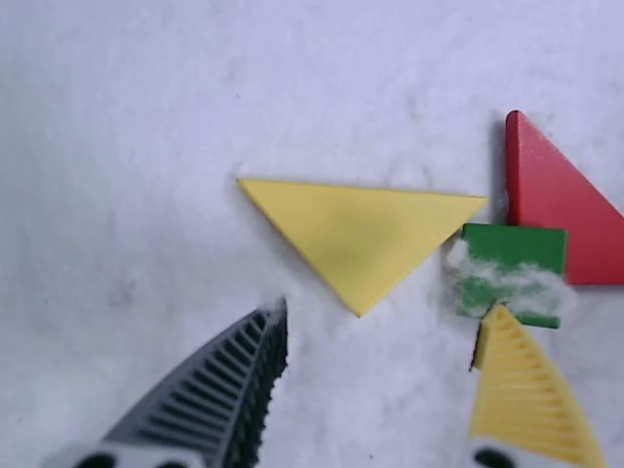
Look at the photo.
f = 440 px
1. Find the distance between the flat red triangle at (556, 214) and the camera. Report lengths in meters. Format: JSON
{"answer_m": 0.156}
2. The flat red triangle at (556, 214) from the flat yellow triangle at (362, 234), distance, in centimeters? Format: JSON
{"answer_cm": 7.0}
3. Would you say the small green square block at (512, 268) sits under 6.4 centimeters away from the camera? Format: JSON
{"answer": false}
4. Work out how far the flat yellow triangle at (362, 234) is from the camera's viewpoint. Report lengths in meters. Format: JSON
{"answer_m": 0.148}
